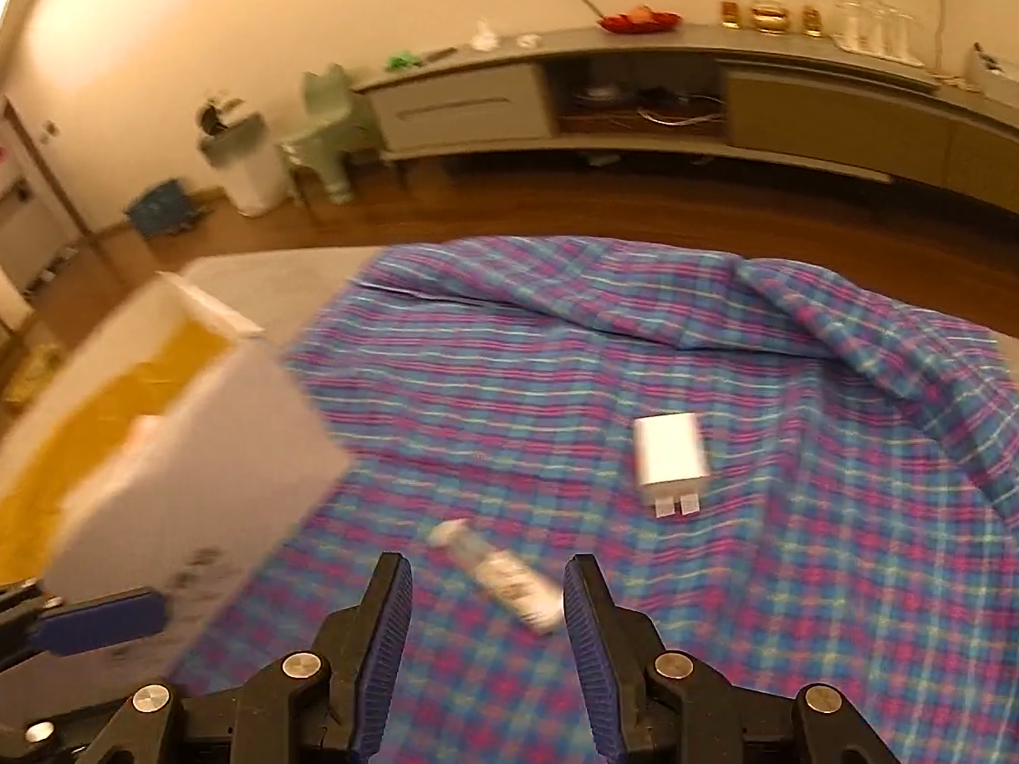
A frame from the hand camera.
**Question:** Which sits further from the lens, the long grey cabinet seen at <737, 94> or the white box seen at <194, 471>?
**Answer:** The long grey cabinet

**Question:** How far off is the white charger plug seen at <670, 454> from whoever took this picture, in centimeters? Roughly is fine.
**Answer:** 24 cm

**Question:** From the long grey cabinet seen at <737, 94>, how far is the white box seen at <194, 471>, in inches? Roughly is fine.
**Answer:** 49 in

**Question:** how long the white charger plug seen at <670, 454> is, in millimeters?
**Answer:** 52 mm

